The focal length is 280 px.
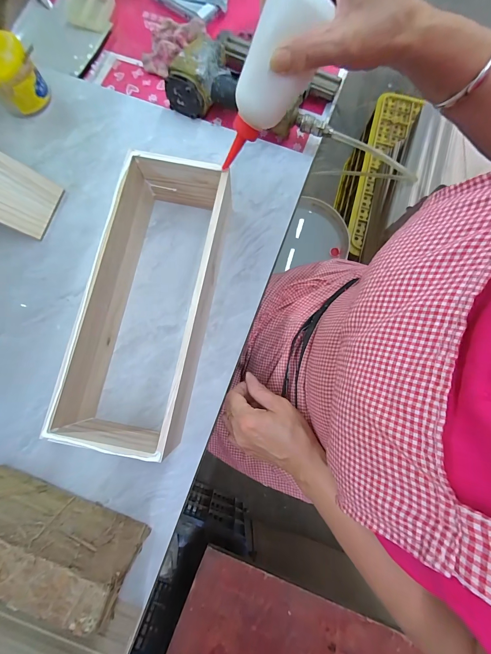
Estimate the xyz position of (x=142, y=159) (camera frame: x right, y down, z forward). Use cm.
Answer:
(-12.5, -20.5, 34.2)

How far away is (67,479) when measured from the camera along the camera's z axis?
353mm

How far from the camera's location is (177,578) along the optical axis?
92.1cm

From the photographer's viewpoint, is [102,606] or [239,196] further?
[239,196]

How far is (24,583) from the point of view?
0.245m

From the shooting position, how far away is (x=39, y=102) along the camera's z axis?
433 millimetres

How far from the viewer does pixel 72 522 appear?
0.999 feet

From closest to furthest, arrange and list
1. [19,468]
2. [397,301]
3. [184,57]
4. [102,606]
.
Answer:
[397,301], [102,606], [19,468], [184,57]

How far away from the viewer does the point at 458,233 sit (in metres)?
0.180

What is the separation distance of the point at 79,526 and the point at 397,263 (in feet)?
1.321

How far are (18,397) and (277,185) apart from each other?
18.61 inches

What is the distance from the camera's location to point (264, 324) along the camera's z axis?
0.450 m

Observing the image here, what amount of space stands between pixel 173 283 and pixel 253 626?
2.192ft

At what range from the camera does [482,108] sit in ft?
0.875

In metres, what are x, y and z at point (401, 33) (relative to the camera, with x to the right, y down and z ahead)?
(0.126, -0.238, 0.227)

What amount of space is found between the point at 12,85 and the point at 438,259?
58.8 centimetres

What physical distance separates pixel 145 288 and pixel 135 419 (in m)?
0.181

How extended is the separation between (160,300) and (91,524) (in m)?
0.277

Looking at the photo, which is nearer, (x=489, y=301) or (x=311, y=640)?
(x=489, y=301)

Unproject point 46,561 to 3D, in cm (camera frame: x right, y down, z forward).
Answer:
(-17.8, 20.9, 25.0)

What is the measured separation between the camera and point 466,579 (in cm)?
12.8

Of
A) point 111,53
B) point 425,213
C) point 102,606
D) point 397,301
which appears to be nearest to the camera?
point 397,301

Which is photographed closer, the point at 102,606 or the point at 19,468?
the point at 102,606
